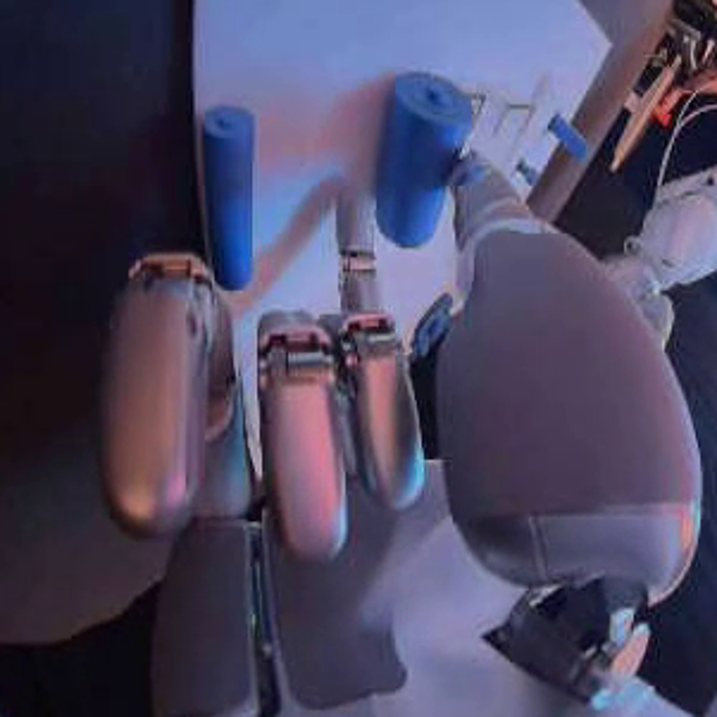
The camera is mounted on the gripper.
Question: Quick one: depth of the spot at pixel (x=153, y=144) in millimetres?
Answer: 78 millimetres

Question: Compute the depth of the spot at pixel (x=406, y=106) in camera coordinates. (in millimetres)
Answer: 104 millimetres

Question: At what distance from the camera does the spot at pixel (x=446, y=53) appear in millimetres?
Answer: 112 millimetres

Question: What's the range from the camera to the spot at pixel (x=337, y=136) in millimetres?
Answer: 116 millimetres

Question: I need to know if the spot at pixel (x=489, y=60) is closer than 200 millimetres to the camera. Answer yes or no.
Answer: yes

Question: Tell me the distance between the camera and the spot at pixel (x=644, y=108). (in millimetres)
Answer: 888 millimetres

Question: Can you measure the spot at pixel (x=153, y=144) to the spot at pixel (x=406, y=106) in millimetres?
Answer: 88 millimetres

